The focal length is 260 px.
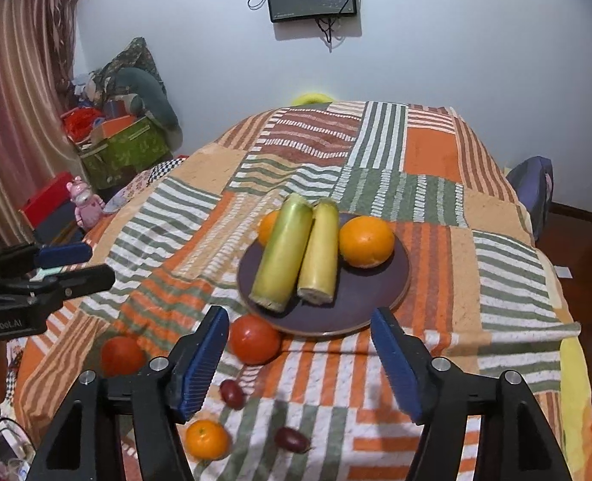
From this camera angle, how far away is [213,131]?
1468 millimetres

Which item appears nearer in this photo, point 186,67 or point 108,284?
point 108,284

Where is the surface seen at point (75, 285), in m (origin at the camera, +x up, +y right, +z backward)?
(-0.028, -0.140, -0.122)

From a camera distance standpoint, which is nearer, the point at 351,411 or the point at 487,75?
the point at 351,411

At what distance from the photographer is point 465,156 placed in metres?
0.450

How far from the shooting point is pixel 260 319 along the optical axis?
227 mm

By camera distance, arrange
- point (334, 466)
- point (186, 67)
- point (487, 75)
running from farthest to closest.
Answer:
point (186, 67), point (487, 75), point (334, 466)

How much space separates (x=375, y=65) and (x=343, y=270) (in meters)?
1.176

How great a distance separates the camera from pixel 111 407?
0.055 metres

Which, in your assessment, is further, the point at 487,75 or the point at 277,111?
the point at 487,75

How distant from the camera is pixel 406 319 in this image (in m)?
0.230

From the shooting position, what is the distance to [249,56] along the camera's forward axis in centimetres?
111.3

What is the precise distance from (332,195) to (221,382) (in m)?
0.317

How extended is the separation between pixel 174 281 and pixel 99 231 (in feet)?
0.643

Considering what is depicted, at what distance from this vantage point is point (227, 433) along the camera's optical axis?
16.7 centimetres

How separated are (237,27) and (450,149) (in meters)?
1.227

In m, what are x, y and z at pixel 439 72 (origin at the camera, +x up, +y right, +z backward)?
(0.809, 0.685, -0.939)

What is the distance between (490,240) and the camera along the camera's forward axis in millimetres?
291

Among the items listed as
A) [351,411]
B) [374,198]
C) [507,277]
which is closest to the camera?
[351,411]

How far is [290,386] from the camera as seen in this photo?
0.197 meters

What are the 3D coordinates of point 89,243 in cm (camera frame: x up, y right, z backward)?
(-0.3, -35.8, -35.5)

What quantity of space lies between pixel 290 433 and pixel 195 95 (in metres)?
1.644

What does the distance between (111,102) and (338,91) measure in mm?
1281
